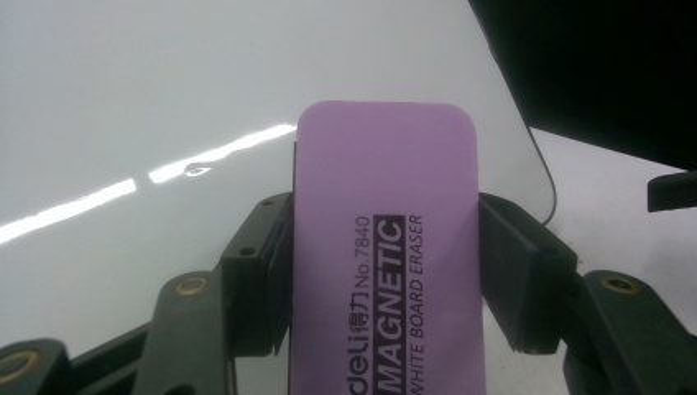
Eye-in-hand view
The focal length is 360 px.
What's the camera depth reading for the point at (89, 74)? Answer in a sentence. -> The point at (89, 74) sits 151 millimeters from the camera.
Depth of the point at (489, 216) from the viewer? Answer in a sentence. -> The camera is separated from the point at (489, 216) by 81 millimeters.
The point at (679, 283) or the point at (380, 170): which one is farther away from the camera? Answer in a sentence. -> In this photo, of the point at (679, 283) and the point at (380, 170), the more distant one is the point at (679, 283).
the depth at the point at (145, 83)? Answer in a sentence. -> Looking through the camera, the point at (145, 83) is about 161 millimeters away.
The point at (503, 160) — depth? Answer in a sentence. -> The distance between the lens and the point at (503, 160) is 272 millimeters.
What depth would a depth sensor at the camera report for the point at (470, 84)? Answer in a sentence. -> Looking through the camera, the point at (470, 84) is about 271 millimeters away.
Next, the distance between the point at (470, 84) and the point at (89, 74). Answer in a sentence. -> The segment joining the point at (470, 84) and the point at (89, 74) has a length of 239 millimeters.
